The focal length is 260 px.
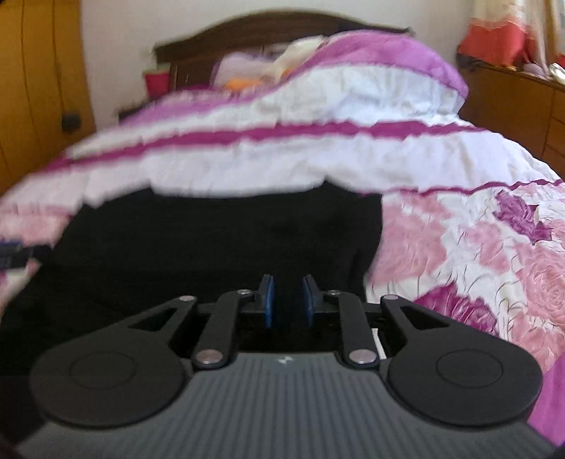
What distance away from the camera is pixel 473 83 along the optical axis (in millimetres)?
1446

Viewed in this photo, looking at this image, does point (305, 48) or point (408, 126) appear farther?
point (305, 48)

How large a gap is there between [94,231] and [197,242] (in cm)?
17.0

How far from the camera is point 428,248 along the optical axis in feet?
0.756

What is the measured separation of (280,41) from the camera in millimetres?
1683

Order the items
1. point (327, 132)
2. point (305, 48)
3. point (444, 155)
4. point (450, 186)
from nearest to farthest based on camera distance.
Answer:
point (450, 186), point (444, 155), point (327, 132), point (305, 48)

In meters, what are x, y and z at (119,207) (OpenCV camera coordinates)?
(-0.249, -0.017, 0.333)

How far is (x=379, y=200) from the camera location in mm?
264

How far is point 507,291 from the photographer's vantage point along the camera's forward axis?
6.95 inches

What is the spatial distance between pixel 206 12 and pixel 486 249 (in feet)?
7.753

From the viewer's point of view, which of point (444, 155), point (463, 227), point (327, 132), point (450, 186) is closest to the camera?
point (463, 227)

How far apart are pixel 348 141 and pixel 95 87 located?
9.206 ft

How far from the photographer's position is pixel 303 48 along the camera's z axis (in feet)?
4.067

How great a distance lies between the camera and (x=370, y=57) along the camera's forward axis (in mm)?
731

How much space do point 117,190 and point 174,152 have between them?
151mm

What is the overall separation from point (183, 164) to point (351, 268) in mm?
368

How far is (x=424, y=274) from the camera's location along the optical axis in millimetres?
205

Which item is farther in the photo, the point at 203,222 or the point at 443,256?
the point at 203,222

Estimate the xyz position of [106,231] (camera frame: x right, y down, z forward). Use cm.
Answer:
(-23.7, 1.5, 28.7)

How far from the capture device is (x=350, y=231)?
0.245 meters

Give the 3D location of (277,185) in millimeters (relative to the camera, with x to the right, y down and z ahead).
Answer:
(-13, -46, 354)

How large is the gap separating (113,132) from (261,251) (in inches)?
45.79

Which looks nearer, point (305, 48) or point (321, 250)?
point (321, 250)
